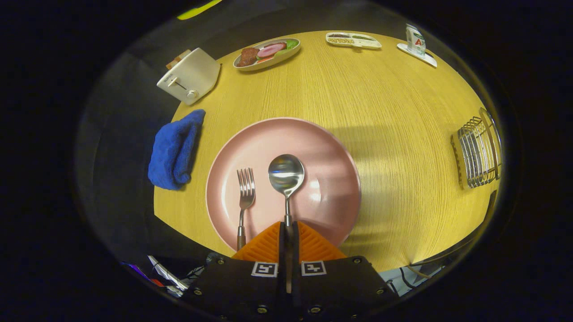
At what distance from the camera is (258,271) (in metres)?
0.06

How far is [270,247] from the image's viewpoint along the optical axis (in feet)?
0.31

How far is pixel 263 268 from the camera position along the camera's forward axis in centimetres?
6.2

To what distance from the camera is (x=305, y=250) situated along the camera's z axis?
0.09 meters

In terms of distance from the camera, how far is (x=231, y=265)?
0.199 ft

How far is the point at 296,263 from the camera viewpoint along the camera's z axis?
0.245ft

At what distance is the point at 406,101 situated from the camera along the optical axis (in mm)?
139

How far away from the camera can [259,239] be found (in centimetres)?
10.3
